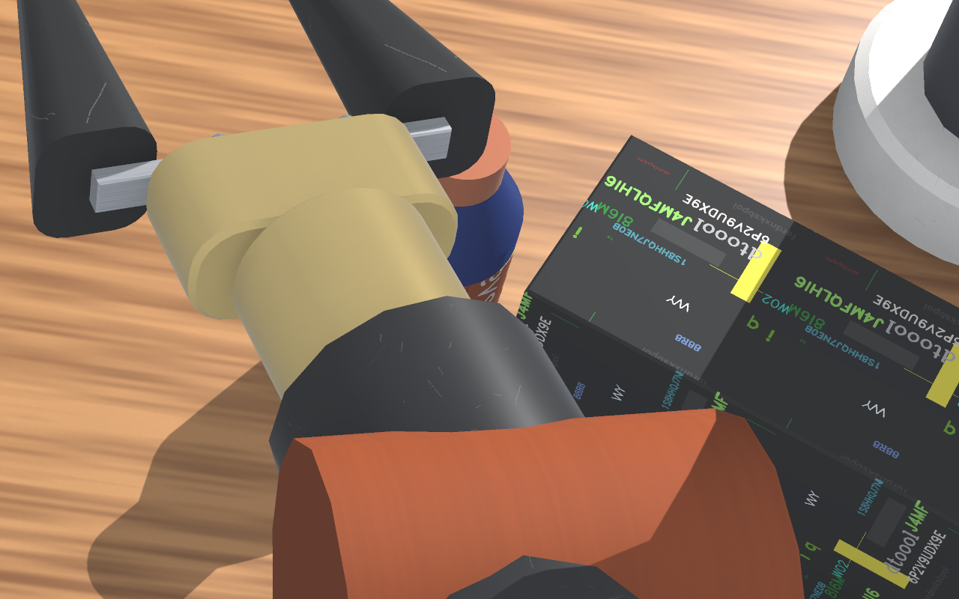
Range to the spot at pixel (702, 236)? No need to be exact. 76 centimetres
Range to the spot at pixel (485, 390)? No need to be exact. 61 centimetres
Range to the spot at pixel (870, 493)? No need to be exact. 72 centimetres
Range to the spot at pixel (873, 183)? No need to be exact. 95 centimetres
